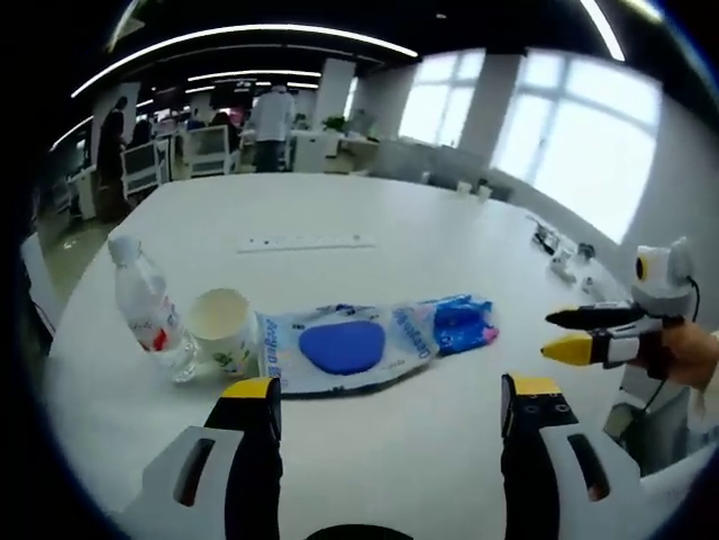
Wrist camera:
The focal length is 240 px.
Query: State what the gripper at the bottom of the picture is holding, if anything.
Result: The gripper's jaws are open and holding nothing.
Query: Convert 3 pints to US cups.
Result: 6 US cups
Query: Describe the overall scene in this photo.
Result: A large white table in an office holds several everyday items, including a clear plastic bottle, a paper cup and a packet of wipes. People and desks are visible in the background, and bright windows line the right side. A hand at the right edge is holding another gripper-like device.
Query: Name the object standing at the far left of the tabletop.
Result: It is a clear plastic bottle with a white cap.
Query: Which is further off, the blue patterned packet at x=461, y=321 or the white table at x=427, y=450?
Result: the blue patterned packet
